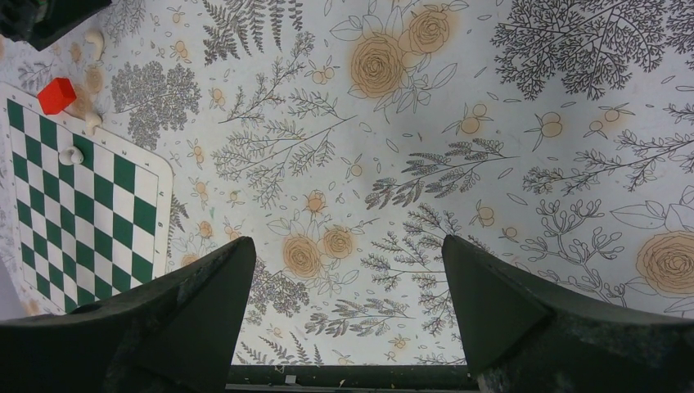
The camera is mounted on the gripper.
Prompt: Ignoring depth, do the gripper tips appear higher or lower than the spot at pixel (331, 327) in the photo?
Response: higher

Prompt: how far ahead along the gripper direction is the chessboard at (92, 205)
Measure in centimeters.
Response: 19.7 cm

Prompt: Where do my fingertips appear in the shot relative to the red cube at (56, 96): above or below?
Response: below

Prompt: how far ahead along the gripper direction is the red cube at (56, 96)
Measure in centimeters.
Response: 26.8 cm

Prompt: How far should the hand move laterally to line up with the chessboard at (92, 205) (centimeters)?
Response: 32.4 cm left

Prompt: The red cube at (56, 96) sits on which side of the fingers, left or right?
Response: left

